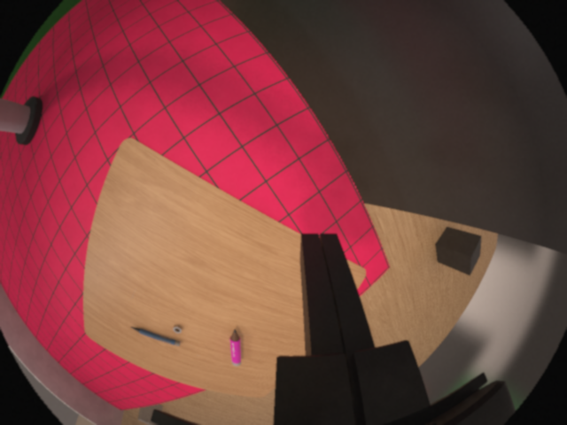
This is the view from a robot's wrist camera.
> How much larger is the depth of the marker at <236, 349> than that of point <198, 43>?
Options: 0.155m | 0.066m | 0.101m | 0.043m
0.066m
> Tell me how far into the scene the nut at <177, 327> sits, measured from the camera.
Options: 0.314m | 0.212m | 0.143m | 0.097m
0.212m
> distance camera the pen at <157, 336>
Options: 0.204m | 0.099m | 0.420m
0.204m
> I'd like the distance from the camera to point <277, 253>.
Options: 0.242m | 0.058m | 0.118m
0.242m
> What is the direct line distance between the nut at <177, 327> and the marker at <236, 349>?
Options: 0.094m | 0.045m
0.094m
